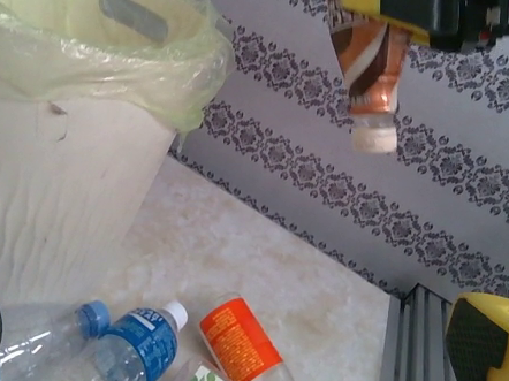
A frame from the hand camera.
Working leftmost-first in the camera view, which should be grasped before the other, the copper-brown label at x=364, y=48 or the orange-labelled bottle at x=238, y=338?
Options: the copper-brown label | the orange-labelled bottle
=> the orange-labelled bottle
Is the copper-brown label at x=364, y=48 neither right of the centre nor in the exact middle of the photo?
Options: yes | no
=> no
Ignoring the half of the frame that the blue-labelled bottle at x=135, y=350 is in, which half remains to look at, left or right?
Options: left | right
=> right
Trimming the image from the top edge downward, which of the orange-labelled bottle at x=238, y=338 or the copper-brown label at x=364, y=48 stays visible longer?
Options: the copper-brown label | the orange-labelled bottle
=> the orange-labelled bottle
Tapping the orange-labelled bottle at x=238, y=338 on its right side as the camera sees it: will that move the orange-labelled bottle at x=238, y=338 away from the blue-labelled bottle at x=135, y=350?
Options: no | yes
=> no
